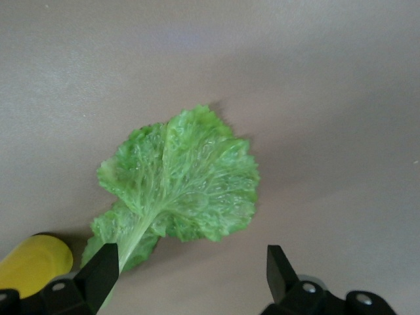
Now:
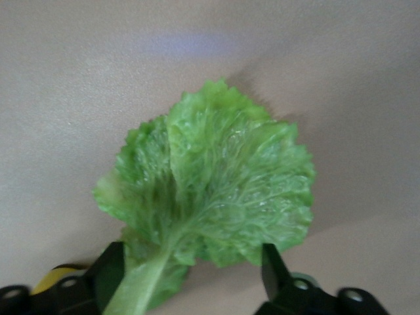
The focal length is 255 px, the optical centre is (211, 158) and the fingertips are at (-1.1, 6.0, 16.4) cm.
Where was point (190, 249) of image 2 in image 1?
[163, 224]
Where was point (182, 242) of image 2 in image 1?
[158, 218]
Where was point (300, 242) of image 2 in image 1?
[244, 228]
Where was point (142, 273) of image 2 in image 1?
[125, 238]
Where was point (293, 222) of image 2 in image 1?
[241, 213]
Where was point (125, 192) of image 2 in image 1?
[119, 176]
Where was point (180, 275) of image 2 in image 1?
[151, 246]
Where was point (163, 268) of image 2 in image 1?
[141, 236]
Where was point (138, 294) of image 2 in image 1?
[119, 254]
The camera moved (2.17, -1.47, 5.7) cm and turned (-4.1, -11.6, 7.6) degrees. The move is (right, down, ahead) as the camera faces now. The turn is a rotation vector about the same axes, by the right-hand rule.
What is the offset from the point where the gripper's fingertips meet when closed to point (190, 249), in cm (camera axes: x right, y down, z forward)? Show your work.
Match in image 1: (163, 224)
Lens distortion: small
Corrected for the turn = (163, 224) rotated by (4.1, 11.6, -7.6) degrees = (223, 206)
Parallax in y = 206 - 249 = -43 px
Pixels from centre = 206 - 158 = 48 px
Depth = (focal length * move down - pixels from centre * move ahead) / parallax = (255 * (-1.47) - 48 * 5.7) / (-43) = (-374.85 - 273.6) / (-43) = -648.45 / (-43) = 15.1 cm
Right of the camera = (x - centre x) * depth / focal length = (190 - 211) * 15.1 / 255 = -1.2 cm
Down from the camera = (y - centre y) * depth / focal length = (249 - 158) * 15.1 / 255 = 5.4 cm
From the fingertips = (right, down, depth) - fingertips = (-1.2, 5.4, 15.1) - (-1.1, 6.0, 16.4) = (-0.1, -0.6, -1.3) cm
Between the fingers? yes
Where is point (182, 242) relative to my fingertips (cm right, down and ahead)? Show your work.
Match in image 1: (158, 218)
Lens distortion: small
Corrected for the turn = (158, 218) rotated by (4.1, 11.6, -7.6) degrees = (218, 201)
Parallax in y = 201 - 242 = -41 px
Pixels from centre = 201 - 158 = 43 px
Depth = (focal length * move down - pixels from centre * move ahead) / parallax = (255 * (-1.47) - 43 * 5.7) / (-41) = (-374.85 - 245.1) / (-41) = -619.95 / (-41) = 15.1 cm
Right of the camera = (x - centre x) * depth / focal length = (182 - 211) * 15.1 / 255 = -1.7 cm
Down from the camera = (y - centre y) * depth / focal length = (242 - 158) * 15.1 / 255 = 5.0 cm
From the fingertips = (right, down, depth) - fingertips = (-1.7, 5.0, 15.1) - (-1.1, 6.0, 16.4) = (-0.6, -1.0, -1.3) cm
Between the fingers? maybe
